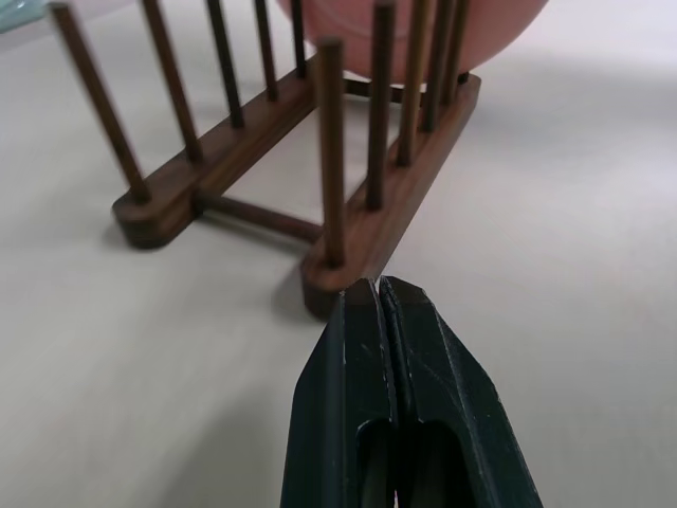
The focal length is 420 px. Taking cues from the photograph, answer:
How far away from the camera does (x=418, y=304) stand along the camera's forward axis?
0.08 m

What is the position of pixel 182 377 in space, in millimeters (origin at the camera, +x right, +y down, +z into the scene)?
(-55, 43, 146)

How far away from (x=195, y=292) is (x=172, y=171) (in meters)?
0.07

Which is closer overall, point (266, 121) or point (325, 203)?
point (325, 203)

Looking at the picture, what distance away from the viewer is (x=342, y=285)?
0.15 m

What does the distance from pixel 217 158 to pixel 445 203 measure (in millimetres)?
123

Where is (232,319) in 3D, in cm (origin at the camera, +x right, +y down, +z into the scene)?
(-4.2, 2.5, 16.4)

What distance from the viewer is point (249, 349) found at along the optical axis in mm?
154

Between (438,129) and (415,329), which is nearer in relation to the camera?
(415,329)

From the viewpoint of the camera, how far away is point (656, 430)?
0.13 meters

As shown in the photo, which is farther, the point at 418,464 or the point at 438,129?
the point at 438,129

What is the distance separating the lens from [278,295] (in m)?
0.17

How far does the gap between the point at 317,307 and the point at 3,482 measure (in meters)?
0.11

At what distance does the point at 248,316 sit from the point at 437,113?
0.15m

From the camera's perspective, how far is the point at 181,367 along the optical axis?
0.15 m

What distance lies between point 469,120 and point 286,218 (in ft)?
0.51

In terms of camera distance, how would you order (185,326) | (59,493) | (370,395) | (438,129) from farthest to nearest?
(438,129) > (185,326) > (59,493) > (370,395)

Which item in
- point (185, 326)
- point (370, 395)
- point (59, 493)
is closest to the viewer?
point (370, 395)

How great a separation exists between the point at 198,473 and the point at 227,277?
0.264 ft

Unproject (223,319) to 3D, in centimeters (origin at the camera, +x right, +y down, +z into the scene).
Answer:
(-4.5, 2.5, 16.4)

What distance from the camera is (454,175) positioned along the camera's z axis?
0.23 m

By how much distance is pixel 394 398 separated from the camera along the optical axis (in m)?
0.06

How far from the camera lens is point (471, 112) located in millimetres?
277
